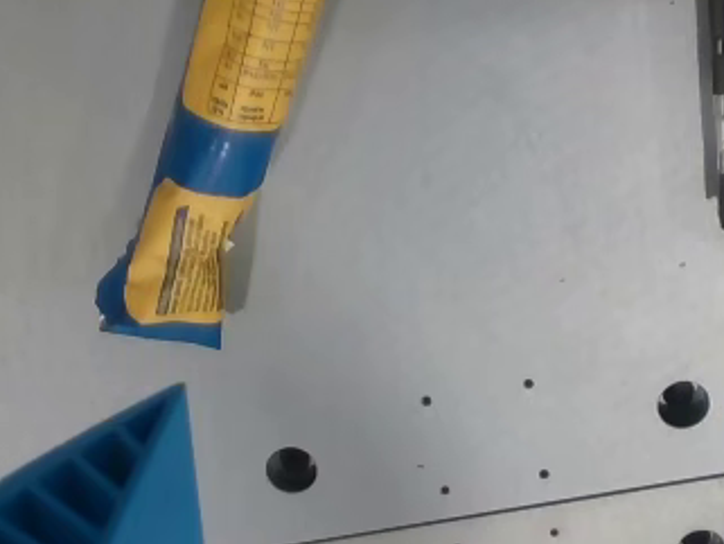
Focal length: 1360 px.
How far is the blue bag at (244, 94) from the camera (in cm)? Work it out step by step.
Actual span ≈ 3.1 cm
Edge pixels: (186, 76), (289, 109)
Span in the image = √((289 − 186)² + (109 − 76)²) = 108 px
Distance from the camera = focal length × actual span / span in the image = 1360 × 3.1 / 108 = 39.0 cm
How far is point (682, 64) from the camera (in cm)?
43.0
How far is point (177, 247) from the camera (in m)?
0.42
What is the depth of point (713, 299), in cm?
46.6
